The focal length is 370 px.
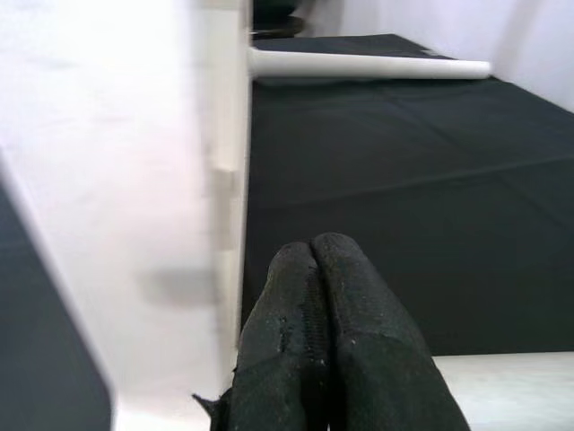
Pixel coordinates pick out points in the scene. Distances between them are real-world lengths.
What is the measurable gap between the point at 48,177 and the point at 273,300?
0.186 ft

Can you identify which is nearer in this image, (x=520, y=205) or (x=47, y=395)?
(x=47, y=395)

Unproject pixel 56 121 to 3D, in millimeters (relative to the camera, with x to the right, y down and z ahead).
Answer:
(-47, -18, 72)

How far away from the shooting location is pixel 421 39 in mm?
831

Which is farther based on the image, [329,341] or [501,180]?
[501,180]

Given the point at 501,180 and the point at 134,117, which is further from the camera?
the point at 501,180

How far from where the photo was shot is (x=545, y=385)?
0.193m

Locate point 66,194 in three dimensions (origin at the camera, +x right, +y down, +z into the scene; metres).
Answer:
(-0.052, -0.004, 0.083)

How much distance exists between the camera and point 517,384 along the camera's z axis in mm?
193

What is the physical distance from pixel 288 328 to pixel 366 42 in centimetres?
86.1

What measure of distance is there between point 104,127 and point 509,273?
28.8 cm

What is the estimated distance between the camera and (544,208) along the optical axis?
0.332 metres

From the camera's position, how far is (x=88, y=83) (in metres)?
0.069

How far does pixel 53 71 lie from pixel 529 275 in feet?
1.011

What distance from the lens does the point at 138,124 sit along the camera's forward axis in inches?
3.02

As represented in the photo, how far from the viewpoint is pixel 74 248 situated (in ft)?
0.303

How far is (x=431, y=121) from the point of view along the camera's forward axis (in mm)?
476

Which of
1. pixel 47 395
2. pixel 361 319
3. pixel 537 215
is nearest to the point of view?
pixel 361 319

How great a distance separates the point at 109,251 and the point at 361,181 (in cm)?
29.7

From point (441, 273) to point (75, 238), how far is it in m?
0.247

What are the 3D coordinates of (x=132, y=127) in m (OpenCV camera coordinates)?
(-0.034, -0.018, 0.077)

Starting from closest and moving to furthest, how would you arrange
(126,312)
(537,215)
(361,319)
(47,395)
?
(361,319) < (126,312) < (47,395) < (537,215)

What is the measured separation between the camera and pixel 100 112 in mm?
73
